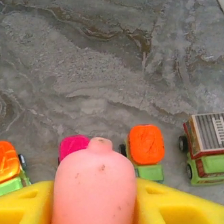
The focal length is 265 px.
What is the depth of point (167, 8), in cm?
29.1
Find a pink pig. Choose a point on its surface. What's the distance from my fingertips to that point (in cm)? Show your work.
Where the fingertips would meet: pixel (91, 192), depth ≈ 9.3 cm
Pink pig: pixel (95, 183), depth ≈ 7.4 cm
Ahead = object depth − fingertip depth = 7.4 − 9.3 = -1.9 cm
Right of the fingertips ≈ 0.1 cm
Down from the fingertips ≈ -1.0 cm
Total distance = √(ahead² + right² + down²) = √((-1.9)² + 0.1² + (-1.0)²) = 2.1 cm
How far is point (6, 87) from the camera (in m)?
0.26
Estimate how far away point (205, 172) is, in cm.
19.0
